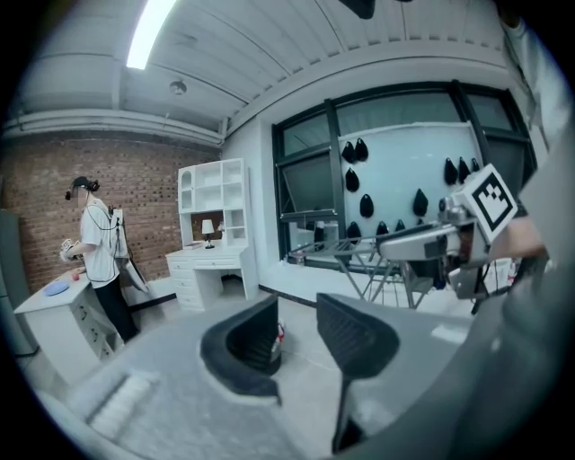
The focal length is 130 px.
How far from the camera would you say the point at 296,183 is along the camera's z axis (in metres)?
1.949

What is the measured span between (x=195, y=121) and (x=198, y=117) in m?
0.131

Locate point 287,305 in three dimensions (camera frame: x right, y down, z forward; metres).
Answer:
(-0.078, 0.972, 1.556)

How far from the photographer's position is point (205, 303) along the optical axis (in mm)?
1383

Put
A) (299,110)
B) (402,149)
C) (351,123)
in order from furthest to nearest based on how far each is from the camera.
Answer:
(299,110), (351,123), (402,149)

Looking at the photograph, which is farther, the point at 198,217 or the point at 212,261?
the point at 198,217

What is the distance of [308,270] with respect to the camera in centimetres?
170.8

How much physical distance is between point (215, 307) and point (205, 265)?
0.637 m

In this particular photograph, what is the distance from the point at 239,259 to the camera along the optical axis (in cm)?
133.1

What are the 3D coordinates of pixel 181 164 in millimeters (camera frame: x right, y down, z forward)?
(-1814, -1011, 1713)

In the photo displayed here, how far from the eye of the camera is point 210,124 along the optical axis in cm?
187.0

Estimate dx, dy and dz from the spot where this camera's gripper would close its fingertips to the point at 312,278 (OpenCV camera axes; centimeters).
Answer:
(20.4, 55.8, 142.7)

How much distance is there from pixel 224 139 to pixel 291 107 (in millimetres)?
1270

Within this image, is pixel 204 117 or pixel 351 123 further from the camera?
pixel 204 117

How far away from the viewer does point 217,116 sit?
1.727 m

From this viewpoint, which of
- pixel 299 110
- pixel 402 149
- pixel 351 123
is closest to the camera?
pixel 402 149

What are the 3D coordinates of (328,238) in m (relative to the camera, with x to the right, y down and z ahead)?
(0.455, 0.151, 1.773)

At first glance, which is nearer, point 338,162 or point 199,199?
point 338,162

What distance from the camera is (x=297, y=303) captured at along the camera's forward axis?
1577mm

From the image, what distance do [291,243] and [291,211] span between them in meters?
0.517

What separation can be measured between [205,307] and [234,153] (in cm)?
236.9

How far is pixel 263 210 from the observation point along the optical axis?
69.57 inches

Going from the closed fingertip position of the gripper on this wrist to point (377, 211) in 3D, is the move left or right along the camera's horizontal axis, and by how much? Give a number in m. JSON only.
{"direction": "right", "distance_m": 0.890}

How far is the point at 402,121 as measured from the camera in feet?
3.446

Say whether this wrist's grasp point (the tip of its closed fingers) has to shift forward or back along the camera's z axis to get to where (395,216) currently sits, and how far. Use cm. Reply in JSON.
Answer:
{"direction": "forward", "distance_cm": 111.7}

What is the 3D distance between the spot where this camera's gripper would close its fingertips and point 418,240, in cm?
16.2

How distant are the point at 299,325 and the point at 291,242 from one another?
1.226m
